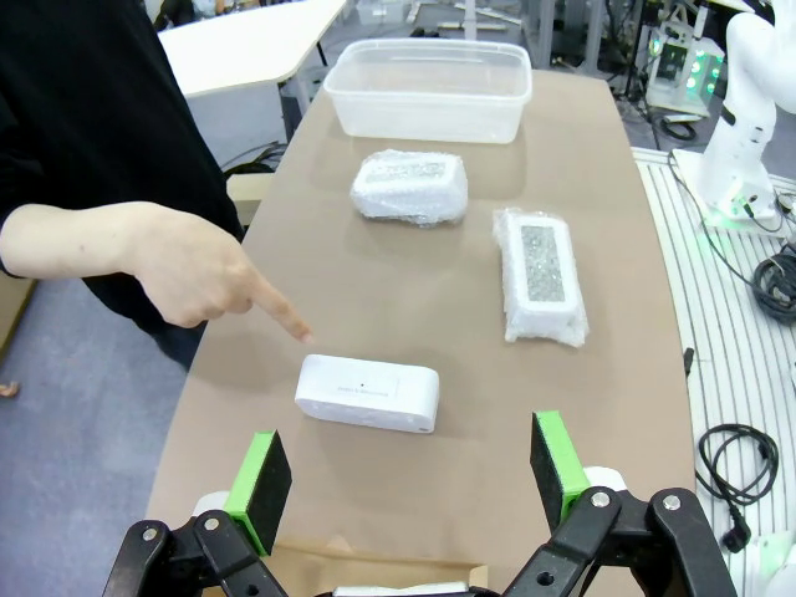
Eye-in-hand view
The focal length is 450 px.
how long is the small bubble-wrapped clock @ column 409, row 187 actually, not in the image
Measure in mm.
Answer:
That's around 152mm.
From where this photo was taken, how far away is the long bubble-wrapped clock @ column 537, row 273 in mm?
Answer:
Estimated at 489mm.
closer to camera: the small bubble-wrapped clock @ column 409, row 187 or the bare white clock @ column 367, row 393?
Answer:
Going with the bare white clock.
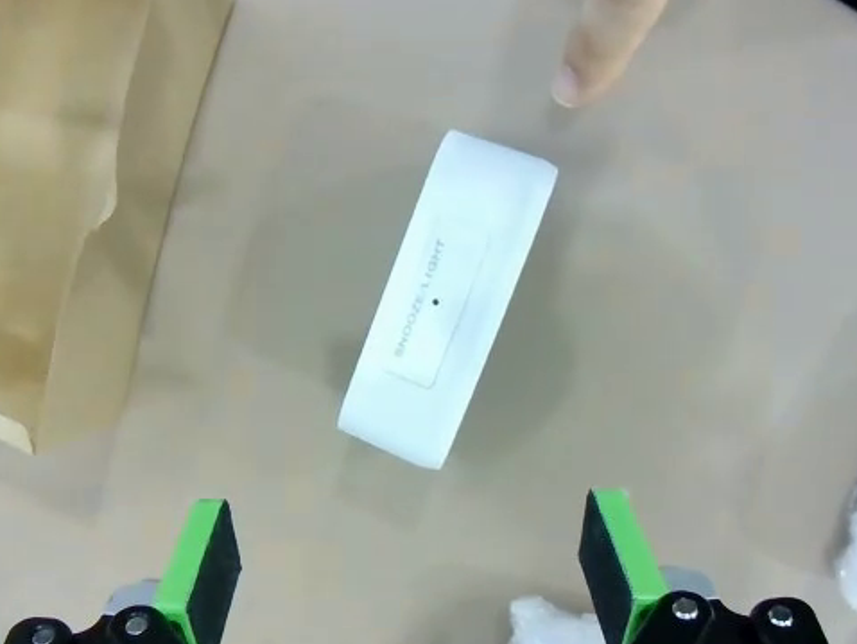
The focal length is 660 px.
how long is the clock actually, not in the image
Measure in mm.
Answer:
That's around 129mm.
From where this photo was taken, how far away is the clock in mm?
Answer:
Estimated at 249mm.
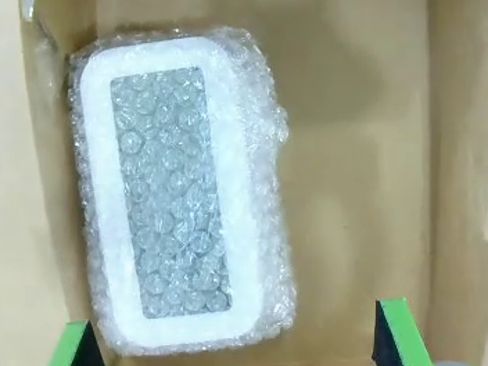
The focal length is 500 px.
how long is the wrapped clock actually, not in the image
Measure in mm.
Answer:
That's around 143mm.
From where this photo was taken, how far away is the wrapped clock in mm?
Answer:
Estimated at 215mm.
